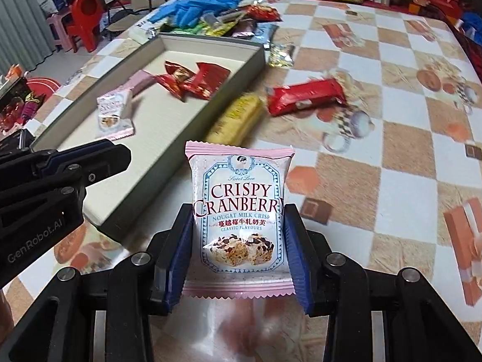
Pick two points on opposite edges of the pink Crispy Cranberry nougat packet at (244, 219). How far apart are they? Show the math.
Actual span ≈ 3.9 cm
Opposite edges: (194, 219), (282, 220)
Span in the image = √((282 - 194)² + (220 - 219)²) = 88 px
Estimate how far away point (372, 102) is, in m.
0.267
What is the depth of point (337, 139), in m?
0.240
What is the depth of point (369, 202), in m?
0.193
